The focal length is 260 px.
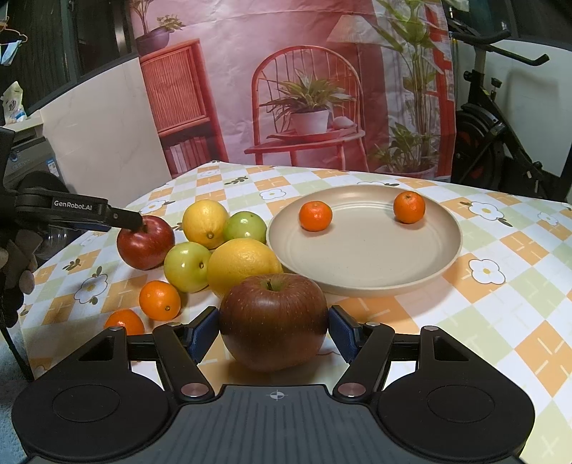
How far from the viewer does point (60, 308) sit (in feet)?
0.84

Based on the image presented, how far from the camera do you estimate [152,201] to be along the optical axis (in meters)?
0.50

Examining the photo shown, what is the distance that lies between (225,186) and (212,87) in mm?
494

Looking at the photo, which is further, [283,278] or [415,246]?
[415,246]

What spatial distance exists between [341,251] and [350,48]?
88.8cm

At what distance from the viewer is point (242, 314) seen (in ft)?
0.39

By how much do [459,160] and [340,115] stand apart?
2.330 feet

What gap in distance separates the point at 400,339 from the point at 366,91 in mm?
1015

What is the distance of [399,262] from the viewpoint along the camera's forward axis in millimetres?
228

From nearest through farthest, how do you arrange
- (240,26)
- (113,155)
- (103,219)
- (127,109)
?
1. (103,219)
2. (240,26)
3. (127,109)
4. (113,155)

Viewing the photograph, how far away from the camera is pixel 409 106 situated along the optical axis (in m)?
0.87

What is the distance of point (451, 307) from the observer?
17.4cm

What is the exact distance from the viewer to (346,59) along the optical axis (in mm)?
751

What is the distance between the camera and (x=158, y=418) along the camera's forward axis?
0.147 ft

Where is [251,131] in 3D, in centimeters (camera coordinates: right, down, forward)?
(-7.7, -40.6, 85.2)

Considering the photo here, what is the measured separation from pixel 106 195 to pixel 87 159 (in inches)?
8.71

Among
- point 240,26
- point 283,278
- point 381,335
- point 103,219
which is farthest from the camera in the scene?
point 240,26

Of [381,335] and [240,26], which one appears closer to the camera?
[381,335]

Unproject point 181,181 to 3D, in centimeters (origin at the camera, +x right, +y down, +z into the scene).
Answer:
(-21.9, -16.1, 59.2)

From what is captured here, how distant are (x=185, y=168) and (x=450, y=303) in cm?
88.6

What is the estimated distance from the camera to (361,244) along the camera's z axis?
0.26m

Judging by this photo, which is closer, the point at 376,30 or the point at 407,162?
the point at 376,30

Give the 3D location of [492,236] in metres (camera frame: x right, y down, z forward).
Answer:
(0.254, -0.015, 0.232)
